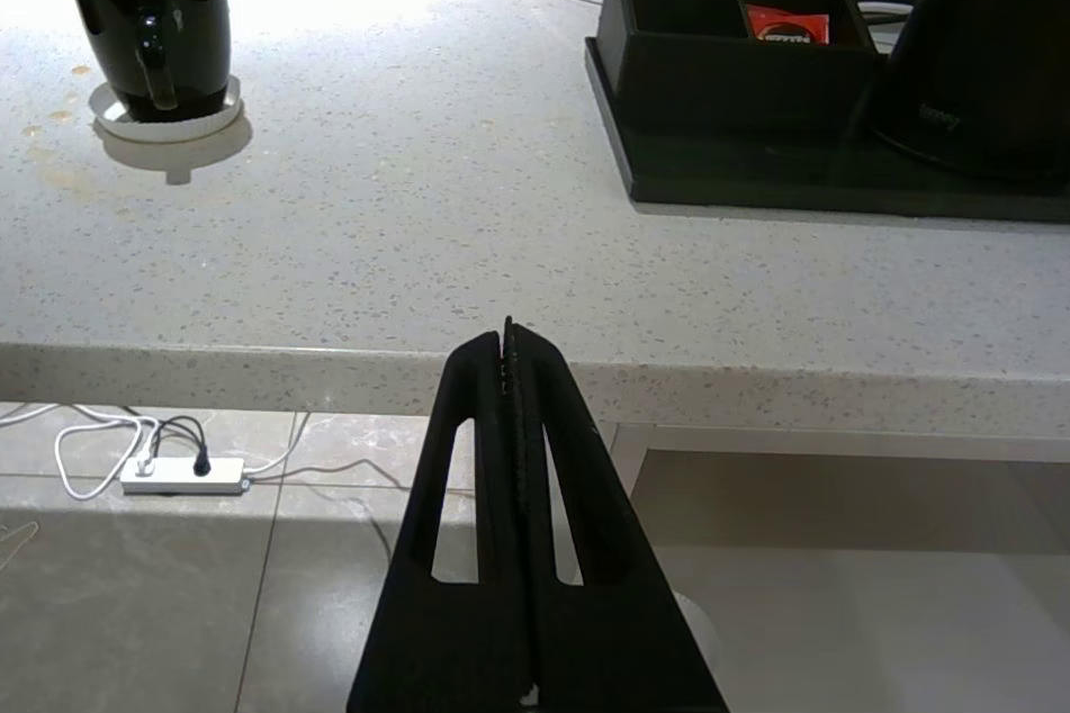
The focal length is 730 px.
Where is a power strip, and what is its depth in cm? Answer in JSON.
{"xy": [168, 478], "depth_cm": 130.2}
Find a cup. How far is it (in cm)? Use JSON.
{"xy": [153, 15], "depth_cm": 40.6}
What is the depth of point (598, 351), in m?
0.318
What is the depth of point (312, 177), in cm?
42.7
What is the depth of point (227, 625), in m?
1.125
